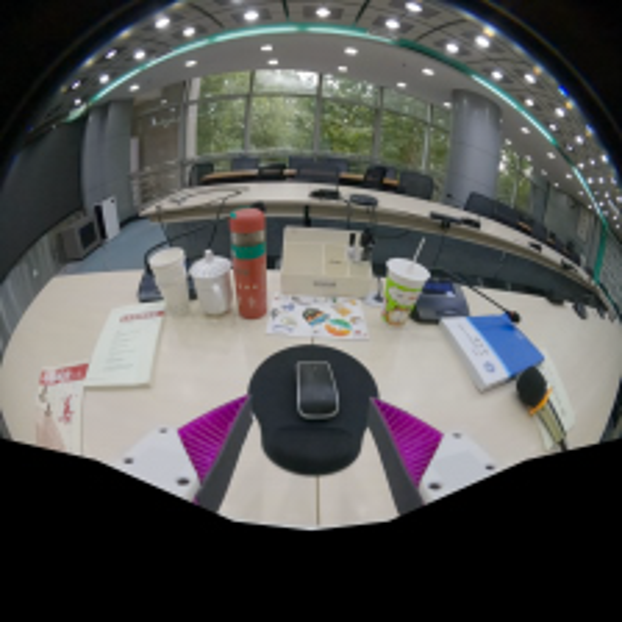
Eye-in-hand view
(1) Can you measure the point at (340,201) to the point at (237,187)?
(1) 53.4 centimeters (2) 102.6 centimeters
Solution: 2
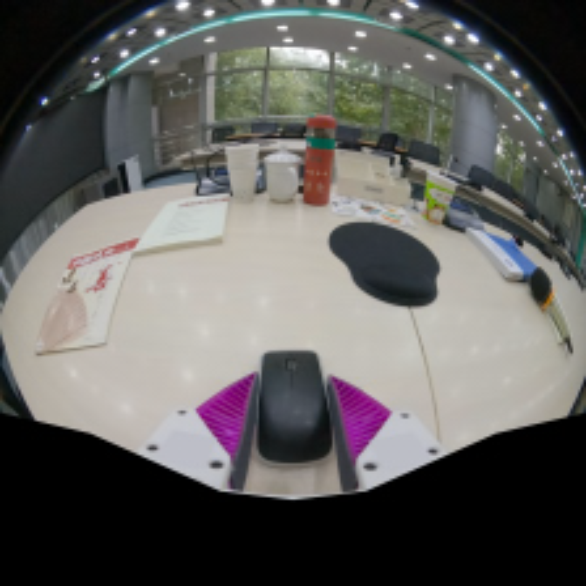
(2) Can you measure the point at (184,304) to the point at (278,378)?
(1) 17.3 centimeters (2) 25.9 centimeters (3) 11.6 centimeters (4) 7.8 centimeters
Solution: 1
